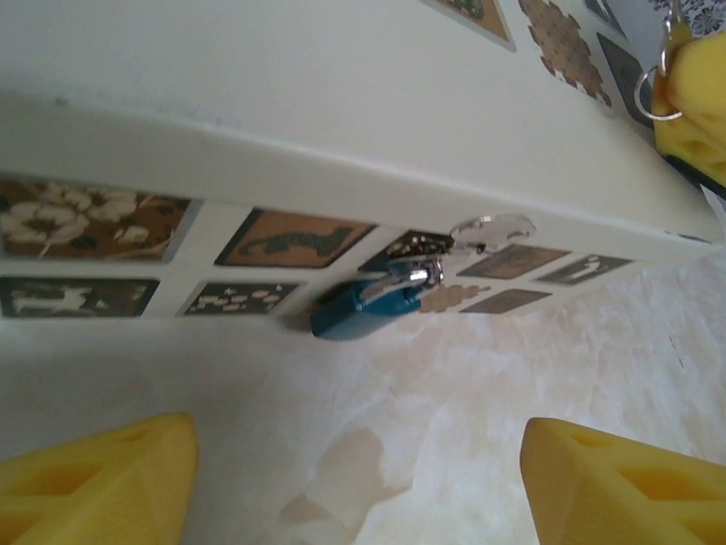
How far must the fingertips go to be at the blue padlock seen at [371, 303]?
3.8cm.
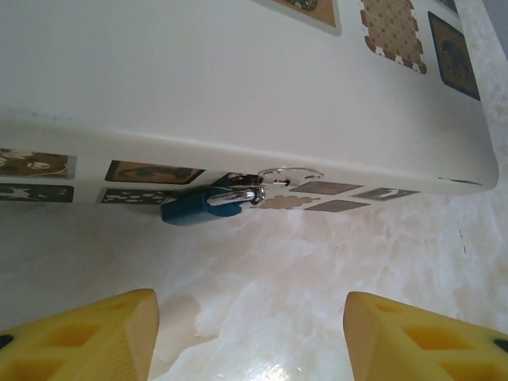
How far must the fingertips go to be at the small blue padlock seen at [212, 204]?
3.8cm.
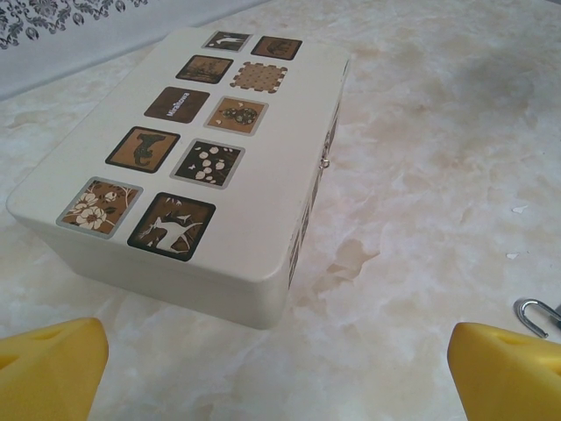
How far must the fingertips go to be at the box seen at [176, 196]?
13.6cm.
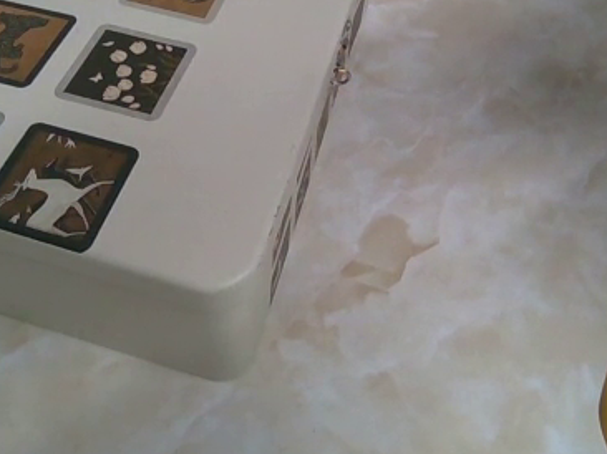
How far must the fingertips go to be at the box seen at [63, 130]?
14.4cm.
